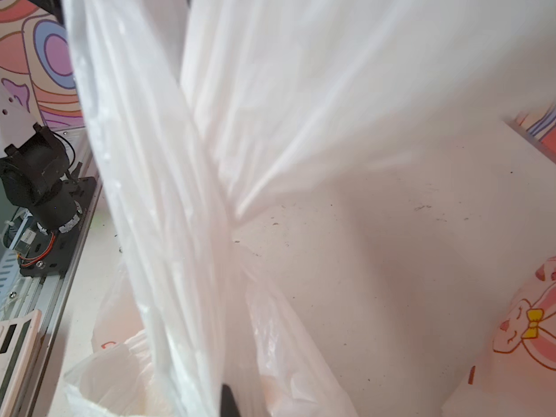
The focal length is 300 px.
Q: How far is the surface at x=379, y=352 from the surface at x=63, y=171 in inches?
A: I get 17.8 inches.
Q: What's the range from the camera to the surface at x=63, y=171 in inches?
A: About 14.8 inches.
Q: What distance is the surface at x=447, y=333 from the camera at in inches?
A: 13.8 inches from the camera.
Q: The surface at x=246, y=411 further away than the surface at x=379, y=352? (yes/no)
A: no
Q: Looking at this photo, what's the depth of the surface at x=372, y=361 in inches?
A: Somewhere near 12.8 inches.
